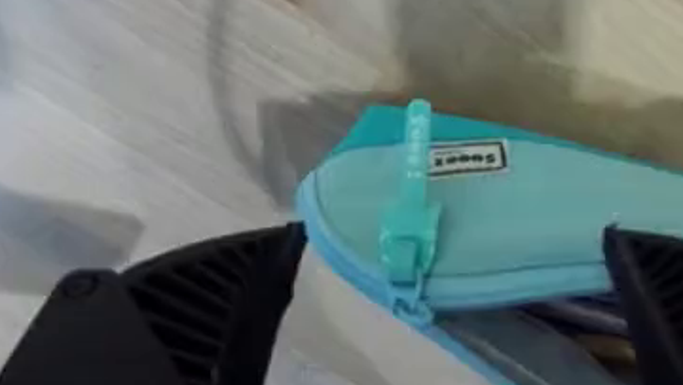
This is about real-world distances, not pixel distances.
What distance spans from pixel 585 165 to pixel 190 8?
16.3 cm

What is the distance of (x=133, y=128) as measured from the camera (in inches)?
11.89

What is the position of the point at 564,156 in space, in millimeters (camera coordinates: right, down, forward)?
(83, -13, 249)

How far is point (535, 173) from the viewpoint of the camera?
242 mm

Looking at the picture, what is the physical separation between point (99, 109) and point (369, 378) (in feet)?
0.56

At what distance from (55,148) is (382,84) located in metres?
0.14

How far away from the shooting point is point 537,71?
0.27m

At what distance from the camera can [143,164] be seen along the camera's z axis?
0.31 m

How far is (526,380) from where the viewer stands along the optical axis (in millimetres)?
219

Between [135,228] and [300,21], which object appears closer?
[300,21]

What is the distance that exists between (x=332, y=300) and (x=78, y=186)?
0.12m

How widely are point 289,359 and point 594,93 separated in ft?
0.61

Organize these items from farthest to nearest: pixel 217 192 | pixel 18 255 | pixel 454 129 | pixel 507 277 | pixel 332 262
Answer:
pixel 18 255
pixel 217 192
pixel 454 129
pixel 332 262
pixel 507 277

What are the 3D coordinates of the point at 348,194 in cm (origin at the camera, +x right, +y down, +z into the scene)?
(0.3, 0.1, 25.0)

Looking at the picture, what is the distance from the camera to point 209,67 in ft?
0.94

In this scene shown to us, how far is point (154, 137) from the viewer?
0.992ft

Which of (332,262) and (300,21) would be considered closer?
(332,262)

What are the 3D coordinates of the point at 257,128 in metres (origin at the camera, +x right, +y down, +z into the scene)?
(-0.034, -0.027, 0.295)

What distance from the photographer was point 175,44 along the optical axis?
0.28 m

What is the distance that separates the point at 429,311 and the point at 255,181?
11.5 cm

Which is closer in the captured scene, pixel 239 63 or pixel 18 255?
pixel 239 63

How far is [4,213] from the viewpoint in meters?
0.33

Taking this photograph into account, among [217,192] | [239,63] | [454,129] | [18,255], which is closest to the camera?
[454,129]
